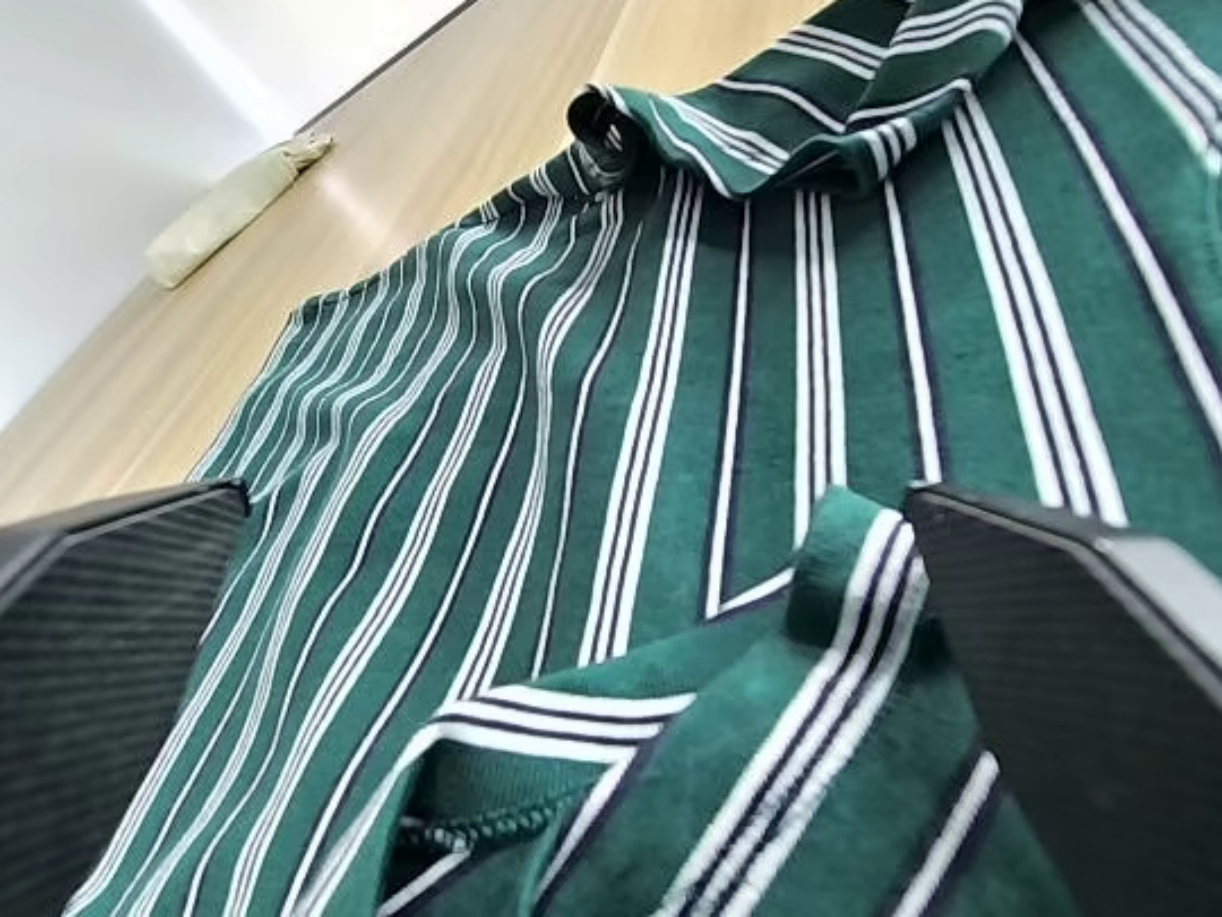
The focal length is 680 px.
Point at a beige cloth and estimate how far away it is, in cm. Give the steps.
Position in the image: (243, 193)
Edge pixels: (152, 277), (311, 132)
Apparent span = √((311 − 152)² + (277 − 132)²) = 215 px
Real span ≈ 21.6 cm
Depth = focal length × real span ÷ apparent span = 680 × 21.6 ÷ 215 = 68.3 cm
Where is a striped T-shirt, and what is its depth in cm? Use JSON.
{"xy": [575, 639], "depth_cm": 14.5}
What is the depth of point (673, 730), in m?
0.112
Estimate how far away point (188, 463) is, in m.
0.360
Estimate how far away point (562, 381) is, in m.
0.205
